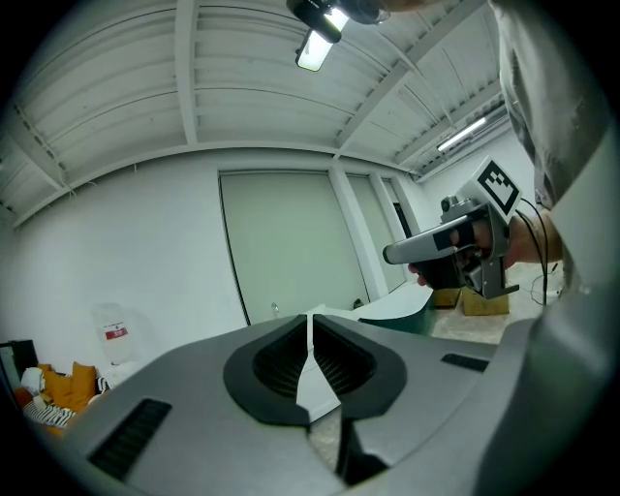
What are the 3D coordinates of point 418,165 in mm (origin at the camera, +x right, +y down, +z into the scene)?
(2949, -2193, 3109)

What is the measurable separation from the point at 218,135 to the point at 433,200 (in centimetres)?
478.9

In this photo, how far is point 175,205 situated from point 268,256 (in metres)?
1.027

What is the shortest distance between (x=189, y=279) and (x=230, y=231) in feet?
1.963

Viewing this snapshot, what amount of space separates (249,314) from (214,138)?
5.915 feet

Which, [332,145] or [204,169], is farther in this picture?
[332,145]

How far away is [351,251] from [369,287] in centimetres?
55.1

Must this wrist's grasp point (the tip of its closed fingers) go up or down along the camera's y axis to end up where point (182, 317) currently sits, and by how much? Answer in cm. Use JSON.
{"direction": "down", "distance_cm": 51.2}

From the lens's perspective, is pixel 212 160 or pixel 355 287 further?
pixel 355 287

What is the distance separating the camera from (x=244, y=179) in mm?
1556

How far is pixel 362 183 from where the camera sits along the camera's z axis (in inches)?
97.37

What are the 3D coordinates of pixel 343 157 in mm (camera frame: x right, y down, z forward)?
(561, -1473, 2174)

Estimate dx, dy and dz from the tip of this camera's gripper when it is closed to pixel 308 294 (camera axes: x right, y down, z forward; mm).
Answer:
(-18, 475, 1432)

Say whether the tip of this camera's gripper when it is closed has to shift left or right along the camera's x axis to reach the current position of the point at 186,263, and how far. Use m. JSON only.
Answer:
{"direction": "left", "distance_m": 1.020}

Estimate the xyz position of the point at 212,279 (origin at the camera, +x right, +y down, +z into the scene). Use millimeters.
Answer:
(-796, 273, 1063)

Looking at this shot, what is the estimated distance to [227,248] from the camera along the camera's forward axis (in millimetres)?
1207

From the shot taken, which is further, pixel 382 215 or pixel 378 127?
pixel 382 215

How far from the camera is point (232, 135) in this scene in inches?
48.73

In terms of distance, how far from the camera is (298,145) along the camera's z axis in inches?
62.69

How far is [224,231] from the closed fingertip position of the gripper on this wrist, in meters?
1.362

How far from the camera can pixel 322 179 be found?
206.8 cm

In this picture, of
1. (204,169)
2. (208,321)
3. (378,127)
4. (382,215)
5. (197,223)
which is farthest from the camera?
(382,215)

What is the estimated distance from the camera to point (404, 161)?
8.237 ft

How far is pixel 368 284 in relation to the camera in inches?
73.62

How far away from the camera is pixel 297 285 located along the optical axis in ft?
4.990

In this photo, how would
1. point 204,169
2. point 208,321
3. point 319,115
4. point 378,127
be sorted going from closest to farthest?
1. point 208,321
2. point 204,169
3. point 319,115
4. point 378,127

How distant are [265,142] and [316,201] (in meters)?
0.945
